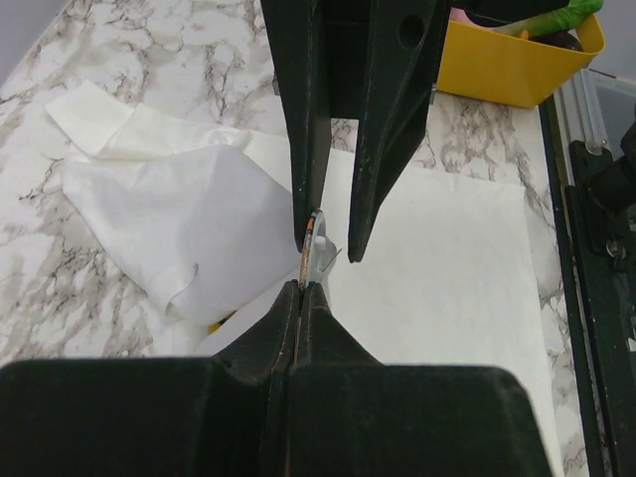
Operator: Find the distance between the spot at pixel 513,111 and the camera.
Robot: The depth is 614 millimeters.
Operator: Depth reading at the spot at pixel 26,112?
Robot: Close to 428 millimeters.
Operator: Find the distance between the spot at pixel 119,63 and the camera.
Robot: It's 485 millimeters away.
Operator: From the camera's point of view, which is nearer: the spot at pixel 412,286 or the spot at pixel 80,333?
Robot: Pretty sure it's the spot at pixel 80,333.
Operator: Which is further into the scene, the spot at pixel 314,334 or the spot at pixel 586,270?
Robot: I think the spot at pixel 586,270.
Operator: Taking depth into account, what's the distance between the spot at pixel 80,333 and the spot at pixel 119,63?
Robot: Straight line: 340 millimeters.
Operator: What's the as-the-crow-flies distance from the spot at pixel 314,334 to the spot at pixel 513,111?
Robot: ~647 millimeters
